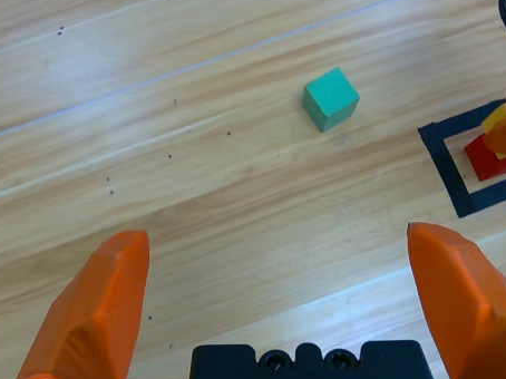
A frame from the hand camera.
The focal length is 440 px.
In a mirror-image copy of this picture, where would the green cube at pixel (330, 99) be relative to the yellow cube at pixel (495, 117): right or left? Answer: Right.
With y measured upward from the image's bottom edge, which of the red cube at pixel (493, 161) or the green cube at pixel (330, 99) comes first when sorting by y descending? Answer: The green cube.
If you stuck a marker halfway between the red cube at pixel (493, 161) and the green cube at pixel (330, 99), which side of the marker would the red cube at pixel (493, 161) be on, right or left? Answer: Right.
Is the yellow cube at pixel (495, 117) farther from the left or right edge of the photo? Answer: Left.
